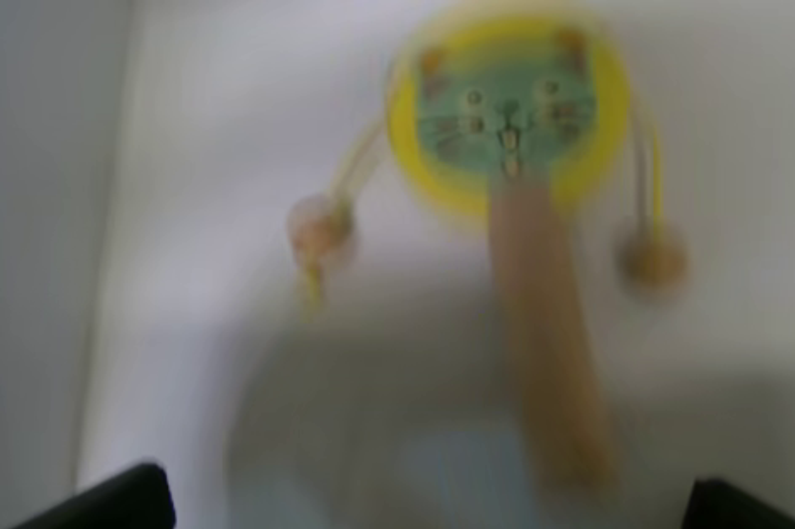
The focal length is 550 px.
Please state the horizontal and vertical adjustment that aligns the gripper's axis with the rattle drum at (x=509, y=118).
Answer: right: 1.5 centimeters; up: 5.4 centimeters
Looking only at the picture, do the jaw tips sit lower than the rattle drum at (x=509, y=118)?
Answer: yes
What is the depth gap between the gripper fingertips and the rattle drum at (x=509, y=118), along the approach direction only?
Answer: roughly 5.2 centimeters
